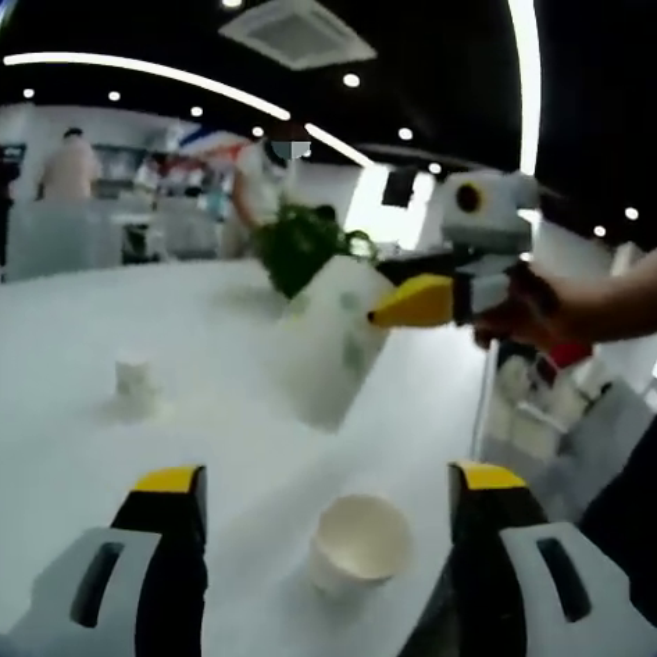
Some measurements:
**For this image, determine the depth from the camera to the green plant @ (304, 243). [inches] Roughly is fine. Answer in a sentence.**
The green plant @ (304, 243) has a depth from the camera of 27 inches.

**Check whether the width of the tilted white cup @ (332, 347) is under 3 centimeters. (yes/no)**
No

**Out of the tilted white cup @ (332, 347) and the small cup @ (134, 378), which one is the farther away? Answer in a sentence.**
Between the tilted white cup @ (332, 347) and the small cup @ (134, 378), the more distant from the lens is the small cup.

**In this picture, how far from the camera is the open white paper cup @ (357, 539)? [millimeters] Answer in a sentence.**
From the lens, the open white paper cup @ (357, 539) is about 173 millimeters away.

